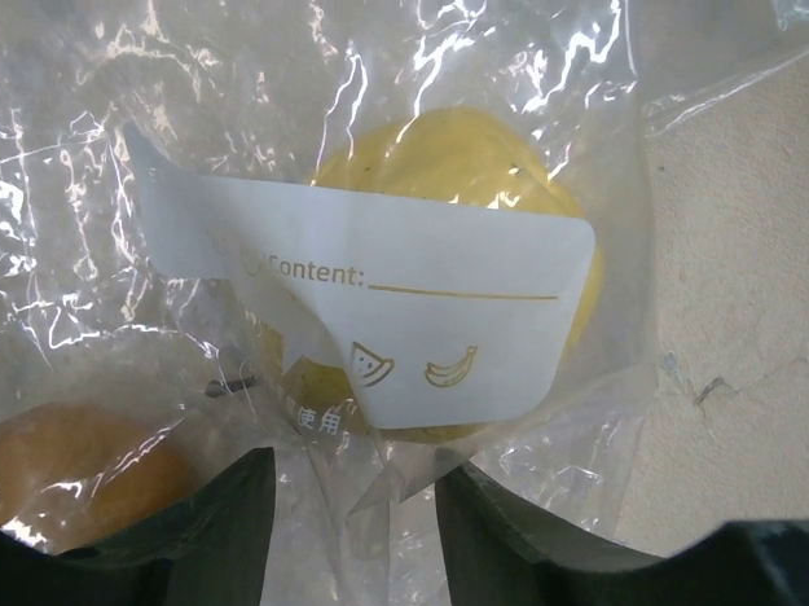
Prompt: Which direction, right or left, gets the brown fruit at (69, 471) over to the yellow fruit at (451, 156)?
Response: Right.

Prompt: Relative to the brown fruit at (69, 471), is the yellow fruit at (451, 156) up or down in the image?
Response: Up.

